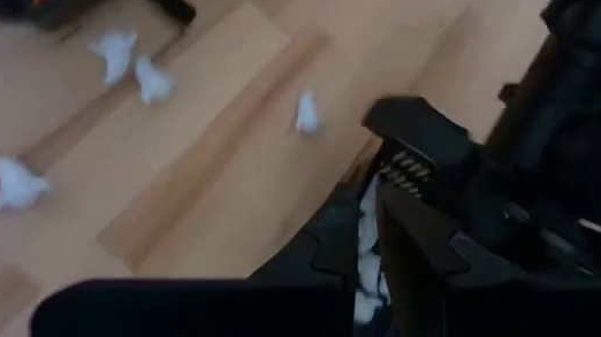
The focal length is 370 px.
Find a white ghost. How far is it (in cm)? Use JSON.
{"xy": [21, 184], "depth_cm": 18.6}
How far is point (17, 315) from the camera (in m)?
0.184
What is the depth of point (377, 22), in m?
0.309
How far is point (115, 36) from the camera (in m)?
0.216
